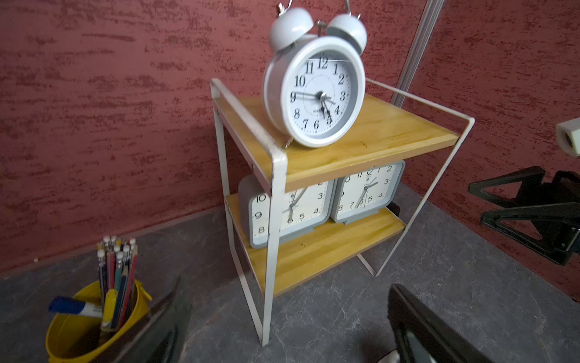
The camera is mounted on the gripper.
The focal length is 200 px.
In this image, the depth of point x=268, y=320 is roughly 29.4 cm.
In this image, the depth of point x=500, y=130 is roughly 58.2 cm.
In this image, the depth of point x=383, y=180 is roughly 38.2 cm.
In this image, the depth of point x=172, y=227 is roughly 51.7 cm.
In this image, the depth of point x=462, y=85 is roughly 63.3 cm.
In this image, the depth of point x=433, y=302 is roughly 44.6 cm.
